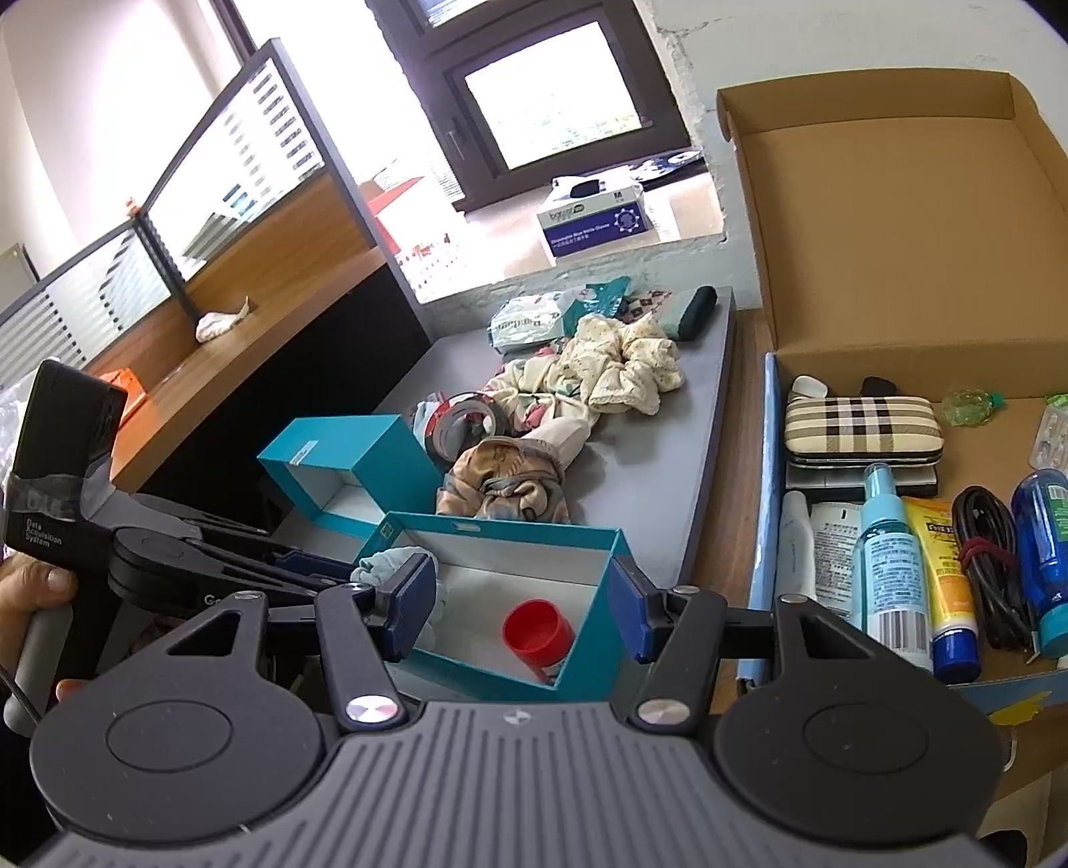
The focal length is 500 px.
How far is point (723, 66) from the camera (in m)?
0.333
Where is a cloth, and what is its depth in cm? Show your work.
Position in the image: (506, 477)
Edges: (446, 475), (562, 482)
Span in pixels = √((562 - 446)² + (482 - 475)²) = 116 px
Real span ≈ 7.4 cm
Distance from the camera = focal length · real span / span in pixels = 500 · 7.4 / 116 = 31.9 cm
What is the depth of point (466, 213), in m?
1.481
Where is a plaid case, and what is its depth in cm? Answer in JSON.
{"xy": [828, 432], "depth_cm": 25.5}
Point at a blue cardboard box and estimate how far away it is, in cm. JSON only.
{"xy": [332, 447], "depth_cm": 33.9}
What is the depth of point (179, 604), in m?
0.140
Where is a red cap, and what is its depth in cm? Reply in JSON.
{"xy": [535, 631], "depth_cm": 22.3}
